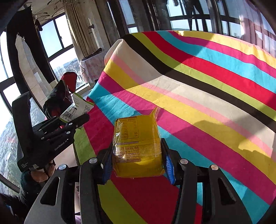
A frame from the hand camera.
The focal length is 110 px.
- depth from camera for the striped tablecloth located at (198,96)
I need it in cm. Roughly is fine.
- That's 24 cm.
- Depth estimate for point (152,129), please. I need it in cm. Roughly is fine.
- 11 cm or so.
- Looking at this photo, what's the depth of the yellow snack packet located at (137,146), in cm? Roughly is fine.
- Roughly 10 cm from the viewpoint.
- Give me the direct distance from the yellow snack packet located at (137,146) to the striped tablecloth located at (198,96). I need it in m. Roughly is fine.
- About 0.23 m, straight-line.
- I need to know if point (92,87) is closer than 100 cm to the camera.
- No.
